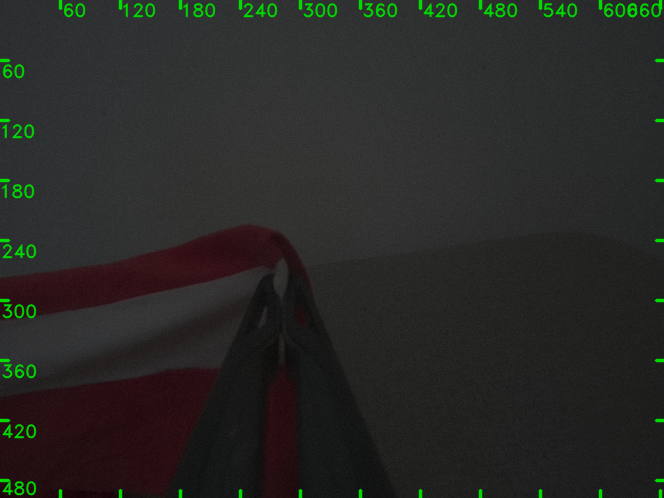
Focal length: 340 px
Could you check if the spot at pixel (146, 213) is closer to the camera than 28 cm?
nope
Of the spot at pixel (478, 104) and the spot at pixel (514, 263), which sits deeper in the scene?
the spot at pixel (478, 104)
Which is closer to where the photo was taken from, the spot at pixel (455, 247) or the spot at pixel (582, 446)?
the spot at pixel (582, 446)
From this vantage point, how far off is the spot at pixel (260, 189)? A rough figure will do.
59 cm
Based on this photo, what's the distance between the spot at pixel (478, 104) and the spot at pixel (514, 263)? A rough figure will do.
29 cm
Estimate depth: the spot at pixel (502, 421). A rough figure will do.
21 cm
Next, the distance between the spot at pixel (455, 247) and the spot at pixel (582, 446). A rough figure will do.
31 cm
